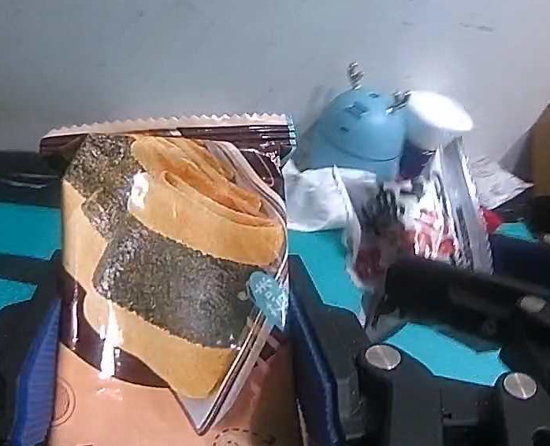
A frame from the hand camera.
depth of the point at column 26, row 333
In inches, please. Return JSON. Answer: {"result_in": 3}
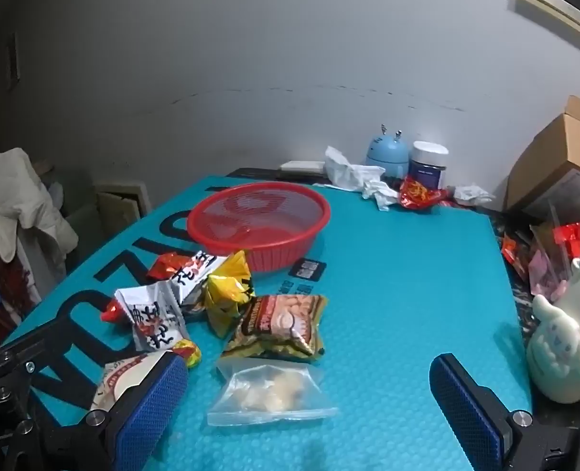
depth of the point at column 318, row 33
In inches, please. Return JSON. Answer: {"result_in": 19}
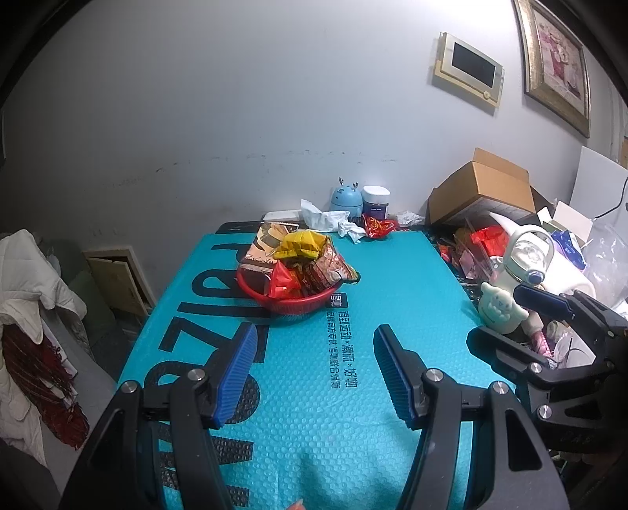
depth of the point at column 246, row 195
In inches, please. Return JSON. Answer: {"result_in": 26}
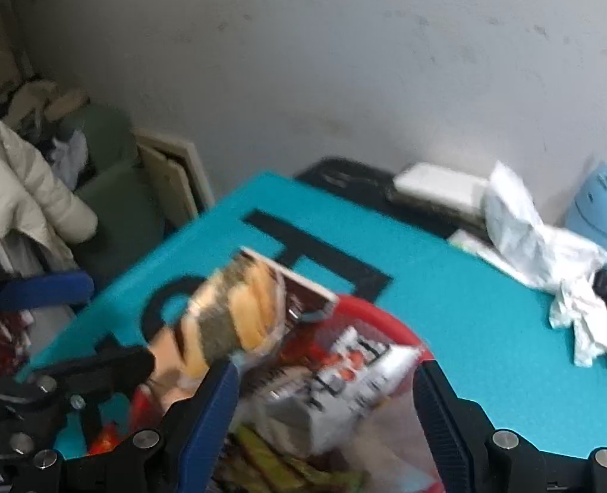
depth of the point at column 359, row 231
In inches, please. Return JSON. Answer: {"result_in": 14}
